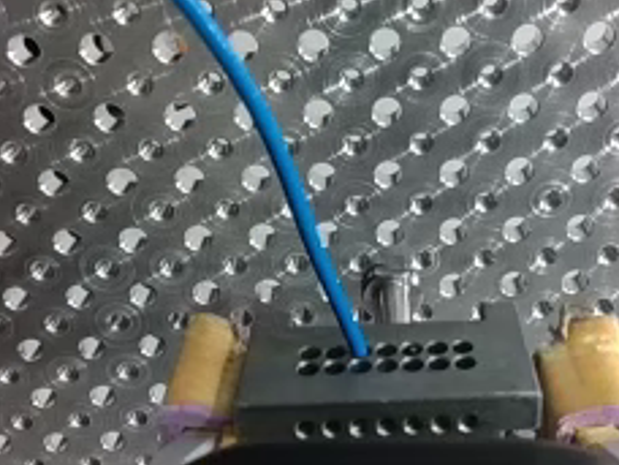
Operator: How far does point column 256, row 246 sit from point column 185, row 159 (inches)? Tell me briefly.
Robot: approx 1.4 inches
Operator: How far is point column 80, row 82 to point column 533, row 300 (inches)? Tell me briefly.
Robot: approx 6.1 inches
Operator: Does point column 153, row 333 sit beyond the 5 inches mark from the camera? Write 1 for yes and 0 for no.
Robot: 1
Operator: From this vantage point, how far off is point column 25, row 110 (inches)? Tell me briefly.
Robot: Looks like 9.6 inches.
Operator: what is distance of point column 80, row 82 to the camera
Report lengths in inches. Tell me briefly.
Robot: It's roughly 9.4 inches from the lens.
Operator: How far away does point column 275, row 248 sit from the point where this was shot (inches)? Tell me briefly.
Robot: I'd say 10.2 inches.
Operator: What's the distance to point column 256, row 246 from the camera position (inches)? Tell me briefly.
Robot: Its depth is about 10.2 inches.
